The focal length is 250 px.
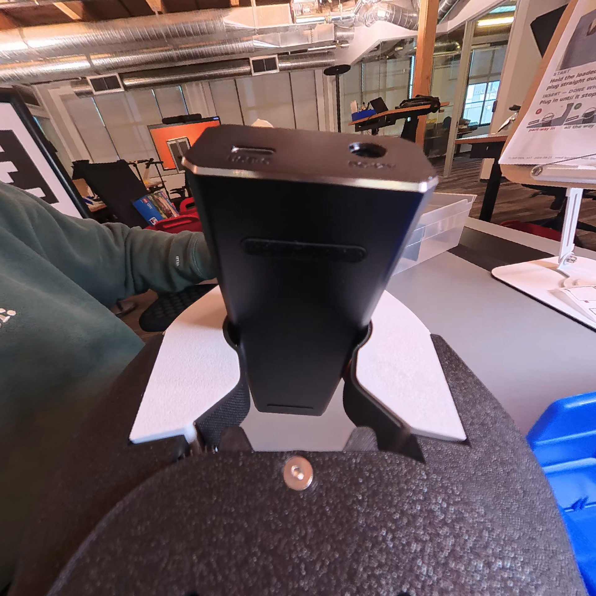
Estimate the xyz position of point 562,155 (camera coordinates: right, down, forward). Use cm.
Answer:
(32.5, -17.6, 30.8)

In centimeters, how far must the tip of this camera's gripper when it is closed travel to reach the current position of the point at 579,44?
47.4

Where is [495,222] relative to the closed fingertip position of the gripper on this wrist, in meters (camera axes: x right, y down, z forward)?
(2.158, -0.817, 2.586)

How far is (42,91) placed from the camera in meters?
4.931

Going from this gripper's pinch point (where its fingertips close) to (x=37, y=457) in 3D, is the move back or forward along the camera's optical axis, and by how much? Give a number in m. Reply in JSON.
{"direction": "forward", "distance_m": 0.044}

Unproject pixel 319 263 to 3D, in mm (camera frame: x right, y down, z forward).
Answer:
(5, -9, 64)

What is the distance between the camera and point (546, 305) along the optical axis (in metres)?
0.338

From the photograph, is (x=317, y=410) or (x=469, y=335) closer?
(x=317, y=410)

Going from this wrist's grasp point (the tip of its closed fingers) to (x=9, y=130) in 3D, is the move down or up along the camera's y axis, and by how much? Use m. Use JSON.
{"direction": "up", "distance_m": 0.347}

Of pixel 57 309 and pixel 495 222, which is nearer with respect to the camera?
pixel 57 309

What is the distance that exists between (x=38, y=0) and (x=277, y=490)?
573.8 centimetres

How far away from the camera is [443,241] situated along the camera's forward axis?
0.498 metres

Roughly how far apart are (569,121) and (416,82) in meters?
4.797

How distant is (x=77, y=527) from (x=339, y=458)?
50 millimetres

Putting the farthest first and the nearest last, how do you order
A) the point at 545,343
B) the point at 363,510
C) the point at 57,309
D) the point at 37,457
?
the point at 545,343, the point at 57,309, the point at 37,457, the point at 363,510

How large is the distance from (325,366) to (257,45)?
6.633 metres

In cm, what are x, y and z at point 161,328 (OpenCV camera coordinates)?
(-22.1, 4.9, 40.5)

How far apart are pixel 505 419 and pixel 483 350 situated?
0.277 metres

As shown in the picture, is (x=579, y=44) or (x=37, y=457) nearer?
(x=37, y=457)

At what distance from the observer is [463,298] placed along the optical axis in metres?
0.377

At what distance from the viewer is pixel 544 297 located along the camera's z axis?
34.7 cm

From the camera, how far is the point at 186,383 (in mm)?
72

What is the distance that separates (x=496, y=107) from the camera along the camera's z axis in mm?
3937

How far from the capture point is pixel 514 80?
3.688m

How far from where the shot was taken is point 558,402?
0.122m

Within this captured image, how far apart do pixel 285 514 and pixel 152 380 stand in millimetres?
52

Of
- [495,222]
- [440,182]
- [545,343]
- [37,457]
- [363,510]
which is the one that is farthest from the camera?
[440,182]
